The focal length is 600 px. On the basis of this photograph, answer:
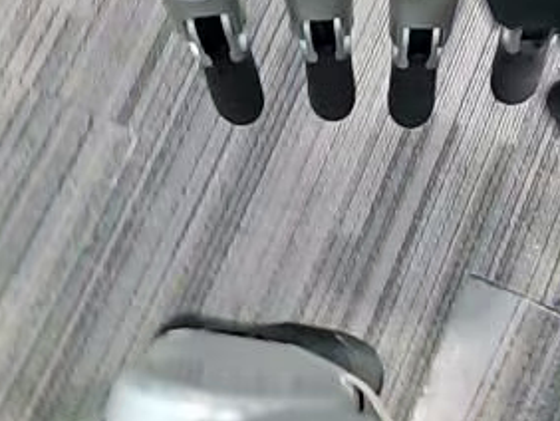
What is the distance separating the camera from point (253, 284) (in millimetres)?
521

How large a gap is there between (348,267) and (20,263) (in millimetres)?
278

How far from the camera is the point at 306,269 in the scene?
517 mm

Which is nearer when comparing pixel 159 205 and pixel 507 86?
pixel 507 86

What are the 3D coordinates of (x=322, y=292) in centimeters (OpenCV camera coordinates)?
(3.7, 7.1, 51.4)

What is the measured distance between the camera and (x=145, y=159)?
1.760ft

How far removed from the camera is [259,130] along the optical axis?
0.529 metres

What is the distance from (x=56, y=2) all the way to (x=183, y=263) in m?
0.256

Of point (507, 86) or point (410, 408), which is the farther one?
point (410, 408)

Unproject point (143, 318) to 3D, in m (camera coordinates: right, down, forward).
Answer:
(-0.113, 0.092, 0.528)

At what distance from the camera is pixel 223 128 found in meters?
0.532

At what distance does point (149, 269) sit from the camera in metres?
0.530

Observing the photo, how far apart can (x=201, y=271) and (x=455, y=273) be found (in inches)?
8.60

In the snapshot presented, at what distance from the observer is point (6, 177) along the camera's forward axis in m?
0.546

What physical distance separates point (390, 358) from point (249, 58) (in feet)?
1.311

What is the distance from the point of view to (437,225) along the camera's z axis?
0.508 meters

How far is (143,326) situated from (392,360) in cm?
21.3

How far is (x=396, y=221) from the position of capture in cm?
51.2

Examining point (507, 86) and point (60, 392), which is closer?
point (507, 86)

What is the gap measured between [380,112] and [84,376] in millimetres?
337

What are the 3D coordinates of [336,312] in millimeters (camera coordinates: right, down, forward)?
(49, 87, 512)
